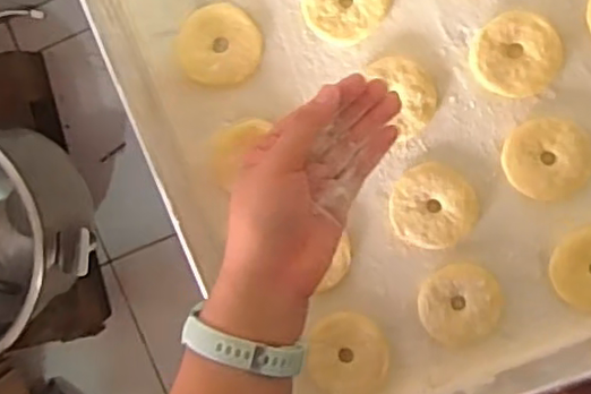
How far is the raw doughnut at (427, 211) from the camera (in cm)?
52.1
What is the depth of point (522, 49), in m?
0.505
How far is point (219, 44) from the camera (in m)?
0.520
